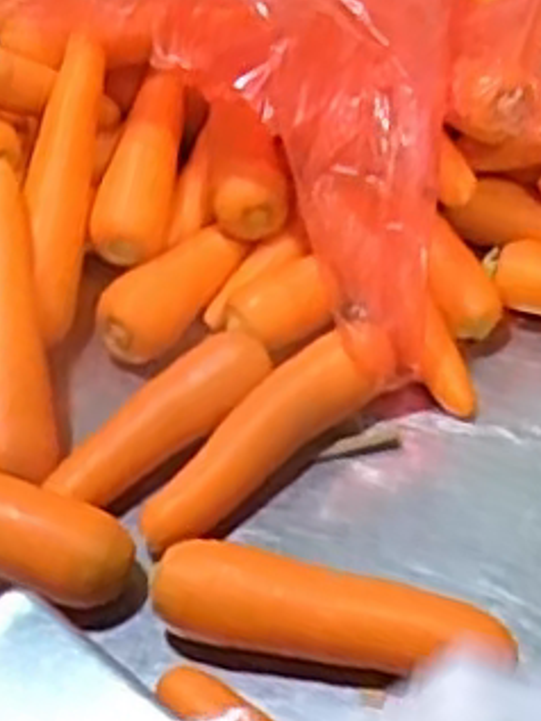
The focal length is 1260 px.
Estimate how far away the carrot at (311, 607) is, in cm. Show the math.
Edge pixels: (149, 580), (517, 652)
Real span ~ 17.6 cm
Span in the image = sqrt((517 - 149)**2 + (652 - 580)**2) = 375 px
Distance from the camera = focal length * real span / span in the image = 1260 * 17.6 / 375 = 59.1 cm
